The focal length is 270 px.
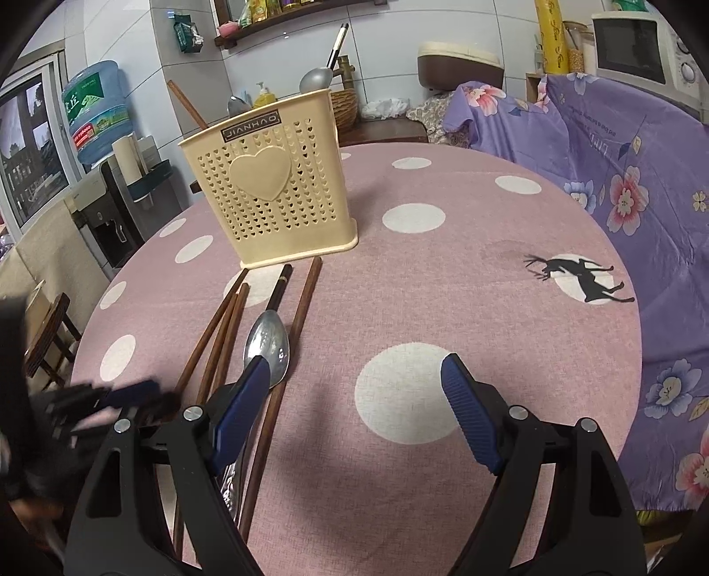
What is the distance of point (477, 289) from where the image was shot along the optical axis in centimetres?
20.1

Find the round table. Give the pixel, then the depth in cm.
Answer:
(443, 284), 21.3 cm

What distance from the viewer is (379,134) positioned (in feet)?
2.261

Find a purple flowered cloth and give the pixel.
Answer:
[621, 186]

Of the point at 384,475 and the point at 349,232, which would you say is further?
the point at 349,232

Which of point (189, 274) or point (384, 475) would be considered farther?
point (189, 274)

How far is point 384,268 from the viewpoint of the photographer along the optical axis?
0.793ft

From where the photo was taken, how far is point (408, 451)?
0.410ft

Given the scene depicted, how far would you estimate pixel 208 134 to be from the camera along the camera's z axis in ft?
0.597

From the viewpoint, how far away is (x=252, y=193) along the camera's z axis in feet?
0.738

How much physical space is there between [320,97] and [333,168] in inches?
2.52

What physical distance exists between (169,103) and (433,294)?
41.56 inches

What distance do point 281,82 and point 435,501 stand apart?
4.331ft

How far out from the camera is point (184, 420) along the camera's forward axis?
0.212ft

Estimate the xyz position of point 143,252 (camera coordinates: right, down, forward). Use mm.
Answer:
(-430, -68, 427)

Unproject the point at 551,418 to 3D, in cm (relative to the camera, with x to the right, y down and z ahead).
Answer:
(11.4, 7.7, 11.3)

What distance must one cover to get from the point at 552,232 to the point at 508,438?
26.0 centimetres

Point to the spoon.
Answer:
[268,339]

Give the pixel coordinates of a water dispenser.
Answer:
(102, 146)

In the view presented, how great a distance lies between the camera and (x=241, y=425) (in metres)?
0.078

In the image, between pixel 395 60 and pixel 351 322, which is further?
pixel 395 60
